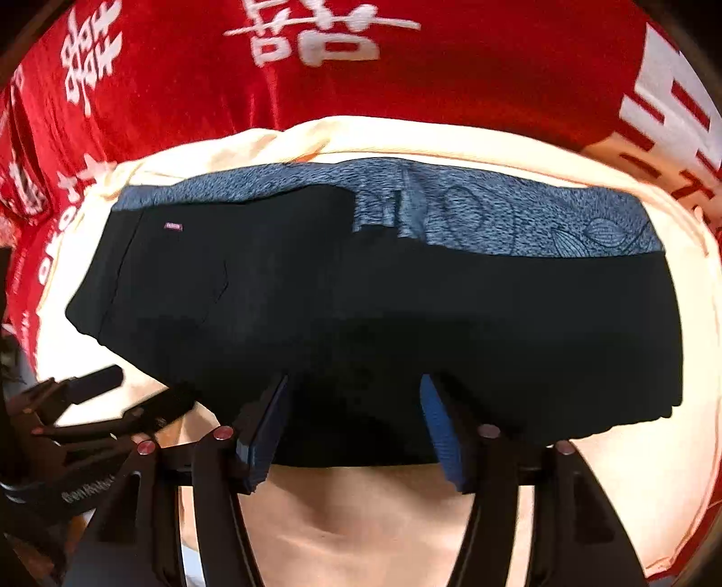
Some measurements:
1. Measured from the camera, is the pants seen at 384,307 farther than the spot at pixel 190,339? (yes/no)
no
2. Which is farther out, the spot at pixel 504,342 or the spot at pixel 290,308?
the spot at pixel 290,308
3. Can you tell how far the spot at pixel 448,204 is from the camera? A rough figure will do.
0.17 meters
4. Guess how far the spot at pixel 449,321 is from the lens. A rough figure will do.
0.15 meters
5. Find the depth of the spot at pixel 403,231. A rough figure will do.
0.18 meters
